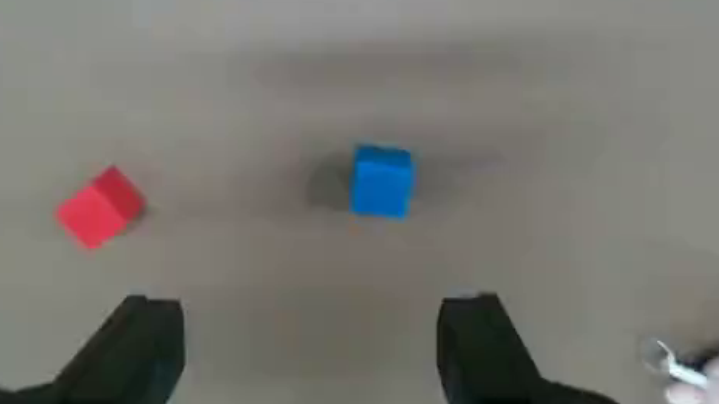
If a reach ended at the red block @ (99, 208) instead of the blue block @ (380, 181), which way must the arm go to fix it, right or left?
right
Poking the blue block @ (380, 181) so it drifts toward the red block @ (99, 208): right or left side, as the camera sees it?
right
